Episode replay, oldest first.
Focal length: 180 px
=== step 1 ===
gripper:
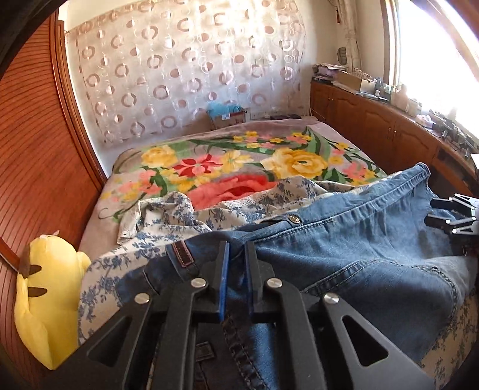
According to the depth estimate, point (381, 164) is 1.156 m from the camera.
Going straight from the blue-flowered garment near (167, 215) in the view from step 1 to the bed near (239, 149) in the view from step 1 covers 0.540 m.
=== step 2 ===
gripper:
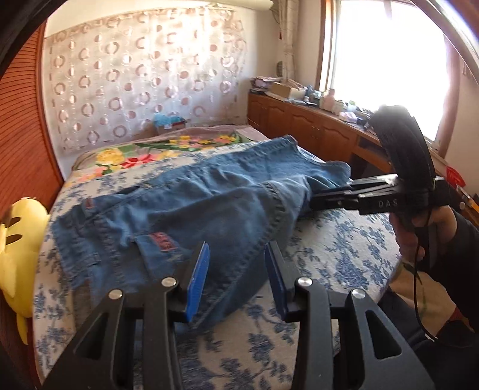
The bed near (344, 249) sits 0.237 m from the camera.
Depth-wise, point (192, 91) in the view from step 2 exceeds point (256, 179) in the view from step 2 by 1.392 m.
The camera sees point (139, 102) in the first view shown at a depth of 1.376 m.
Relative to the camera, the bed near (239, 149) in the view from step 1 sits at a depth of 0.943 m.
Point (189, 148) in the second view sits 1.129 m from the camera.
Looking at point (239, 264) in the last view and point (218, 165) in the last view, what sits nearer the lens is point (239, 264) in the last view.
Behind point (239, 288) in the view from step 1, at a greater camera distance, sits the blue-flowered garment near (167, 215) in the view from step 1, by 0.458 m.
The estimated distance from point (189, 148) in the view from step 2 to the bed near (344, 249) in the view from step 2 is 1.089 m.
